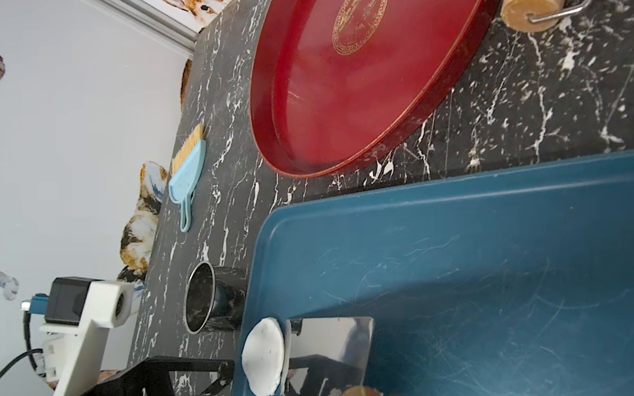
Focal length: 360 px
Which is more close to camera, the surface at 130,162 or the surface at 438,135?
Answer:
Between the surface at 438,135 and the surface at 130,162, the nearer to the camera turns out to be the surface at 438,135.
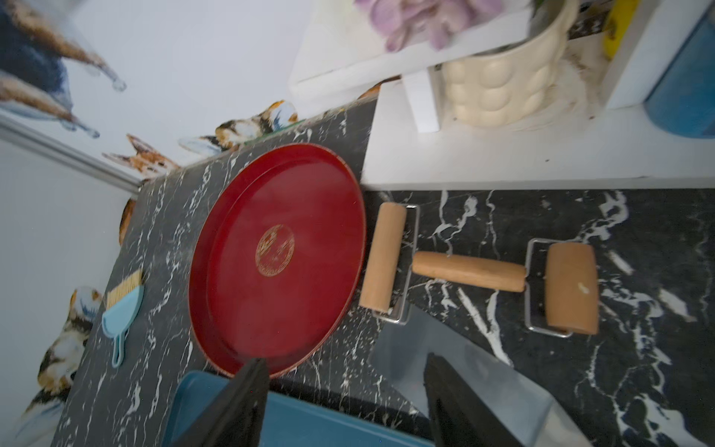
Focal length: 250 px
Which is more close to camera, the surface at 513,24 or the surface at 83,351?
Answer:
Between the surface at 83,351 and the surface at 513,24, the nearer to the camera turns out to be the surface at 513,24.
